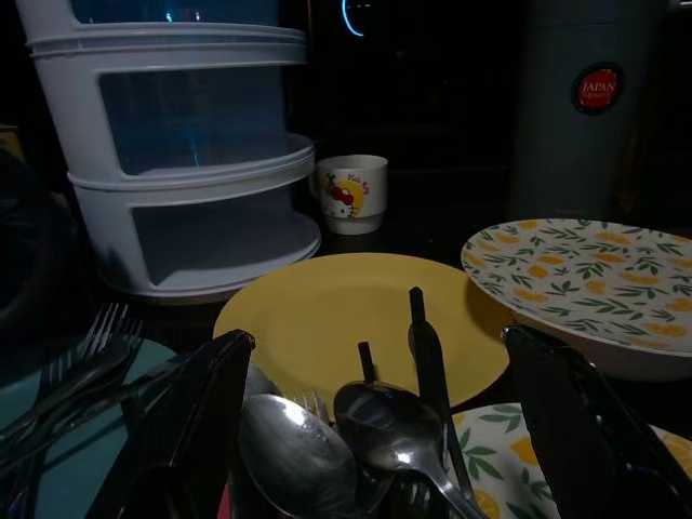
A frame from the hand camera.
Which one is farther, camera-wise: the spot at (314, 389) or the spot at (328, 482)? spot at (314, 389)
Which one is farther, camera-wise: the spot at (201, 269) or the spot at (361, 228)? spot at (361, 228)
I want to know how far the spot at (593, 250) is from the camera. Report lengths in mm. 348
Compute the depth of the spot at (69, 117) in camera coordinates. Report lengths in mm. 346
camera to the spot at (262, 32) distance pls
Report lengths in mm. 348
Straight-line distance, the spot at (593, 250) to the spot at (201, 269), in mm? 349
